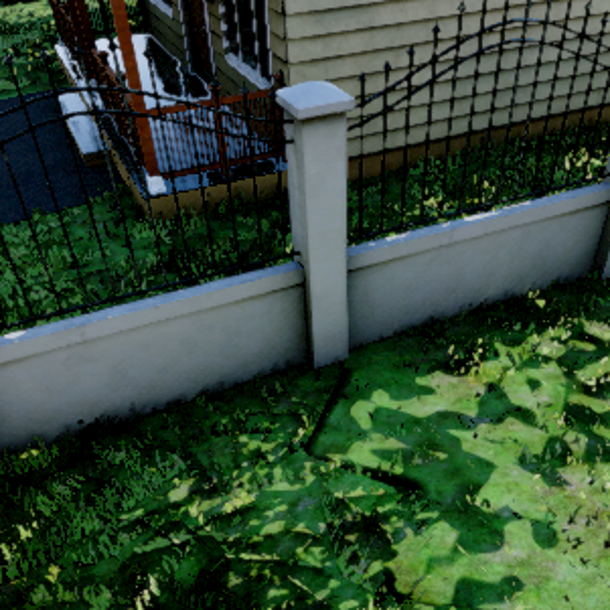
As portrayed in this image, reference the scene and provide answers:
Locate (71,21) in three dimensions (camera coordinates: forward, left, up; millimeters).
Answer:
(11483, 3686, 4360)

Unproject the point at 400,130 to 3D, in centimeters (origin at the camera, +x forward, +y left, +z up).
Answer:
(939, -132, 228)

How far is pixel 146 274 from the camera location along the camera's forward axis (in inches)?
302

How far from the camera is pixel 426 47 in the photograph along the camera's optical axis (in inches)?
353

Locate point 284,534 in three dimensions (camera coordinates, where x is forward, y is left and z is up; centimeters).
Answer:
(451, 15, -168)

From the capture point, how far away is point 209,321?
5488 millimetres

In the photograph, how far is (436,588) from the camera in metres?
4.03

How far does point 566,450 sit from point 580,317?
194 centimetres

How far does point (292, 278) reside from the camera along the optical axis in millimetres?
5592

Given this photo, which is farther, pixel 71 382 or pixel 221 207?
pixel 221 207

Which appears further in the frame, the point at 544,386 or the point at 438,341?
the point at 438,341

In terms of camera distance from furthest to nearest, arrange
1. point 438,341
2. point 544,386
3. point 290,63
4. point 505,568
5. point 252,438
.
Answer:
1. point 290,63
2. point 438,341
3. point 544,386
4. point 252,438
5. point 505,568

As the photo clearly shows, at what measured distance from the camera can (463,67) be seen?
930cm

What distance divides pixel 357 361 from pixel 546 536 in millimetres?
2402

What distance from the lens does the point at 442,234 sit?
6013mm

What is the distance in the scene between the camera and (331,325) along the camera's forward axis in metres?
5.87

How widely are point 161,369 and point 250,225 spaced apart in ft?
11.1

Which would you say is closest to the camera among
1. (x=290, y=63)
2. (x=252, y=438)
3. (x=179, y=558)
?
(x=179, y=558)

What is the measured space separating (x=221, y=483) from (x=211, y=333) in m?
1.29

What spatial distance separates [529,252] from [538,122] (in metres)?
4.44

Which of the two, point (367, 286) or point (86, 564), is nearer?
point (86, 564)

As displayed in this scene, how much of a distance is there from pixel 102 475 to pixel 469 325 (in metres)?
3.75

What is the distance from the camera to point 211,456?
521 centimetres
